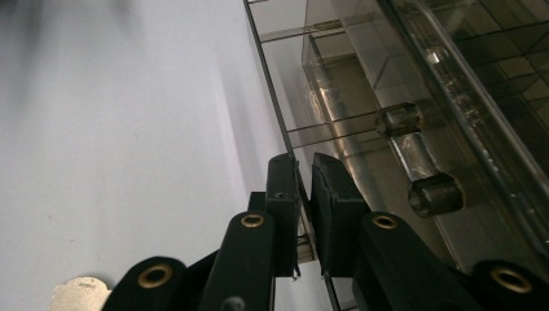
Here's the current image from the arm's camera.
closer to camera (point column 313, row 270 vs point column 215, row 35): Point column 313, row 270.
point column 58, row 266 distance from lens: 15.7cm.
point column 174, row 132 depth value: 18.9cm.
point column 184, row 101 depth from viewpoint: 19.9cm.
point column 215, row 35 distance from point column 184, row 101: 6.5cm.
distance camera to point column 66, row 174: 18.0cm.
